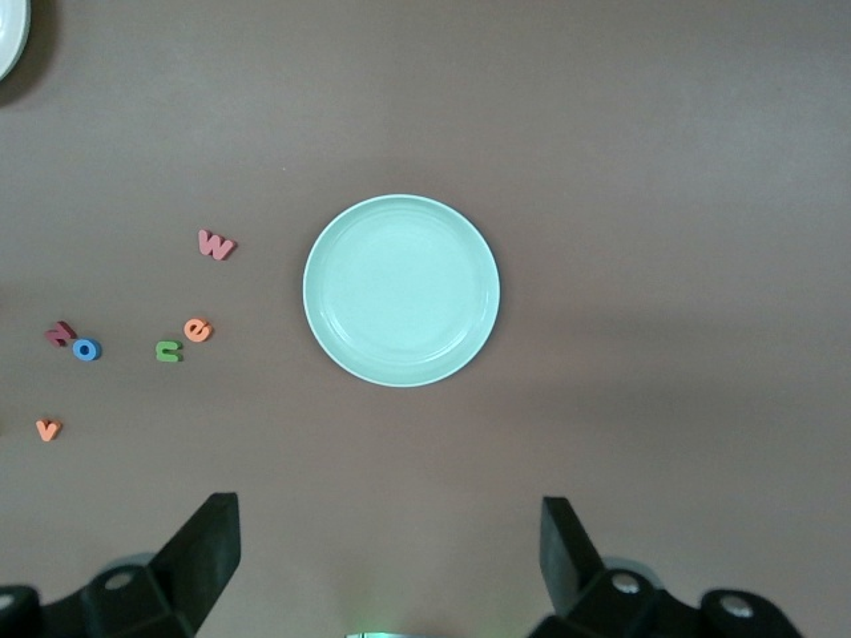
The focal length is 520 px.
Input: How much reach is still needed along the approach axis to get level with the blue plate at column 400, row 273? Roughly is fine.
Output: Around 15 inches
